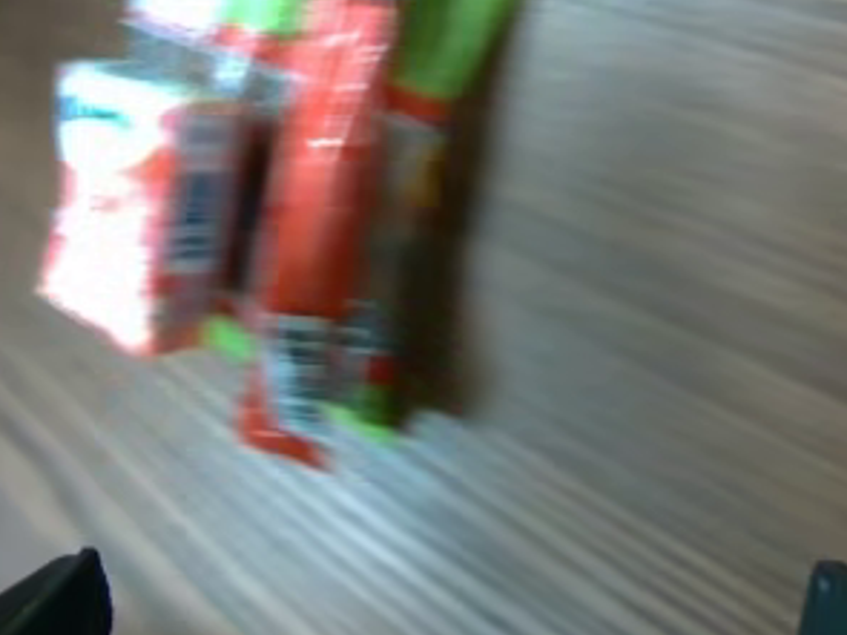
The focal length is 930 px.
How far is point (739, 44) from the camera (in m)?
0.209
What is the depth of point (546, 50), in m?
0.237
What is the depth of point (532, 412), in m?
0.243
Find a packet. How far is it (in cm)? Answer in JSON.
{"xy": [147, 133], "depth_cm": 24.3}
